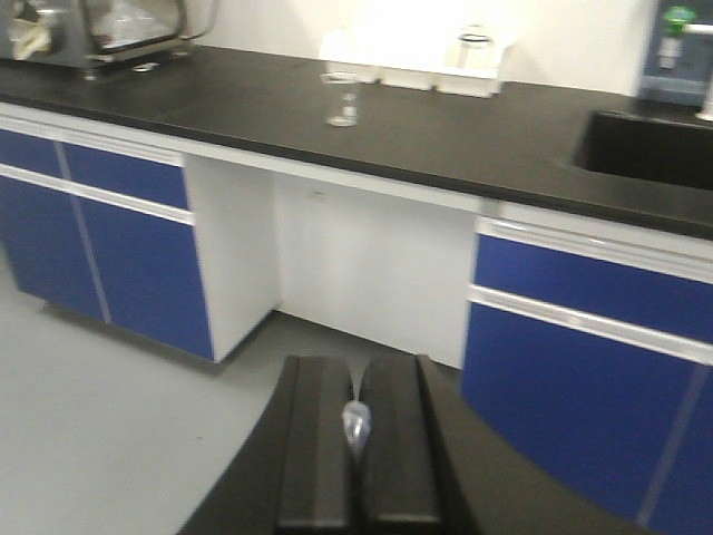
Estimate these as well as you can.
1. At what distance from the camera does the spot at pixel (x=60, y=137) appear?
A: 1.32 m
B: 1.85 m
A
2. At what distance from the camera does the spot at pixel (x=185, y=157) appear?
A: 1.73 m
B: 1.20 m
C: 0.83 m
B
3. At what distance from the camera does the spot at pixel (x=45, y=498) appear?
A: 1.19 m
B: 0.54 m
C: 2.62 m
D: 5.76 m
A
4. At what distance from the camera does the spot at pixel (x=23, y=272) appear?
A: 0.38 m
B: 0.63 m
C: 1.03 m
D: 1.68 m
D
5. At what distance from the camera does the spot at pixel (x=663, y=272) appear?
A: 0.86 m
B: 0.39 m
C: 4.14 m
D: 1.89 m
A
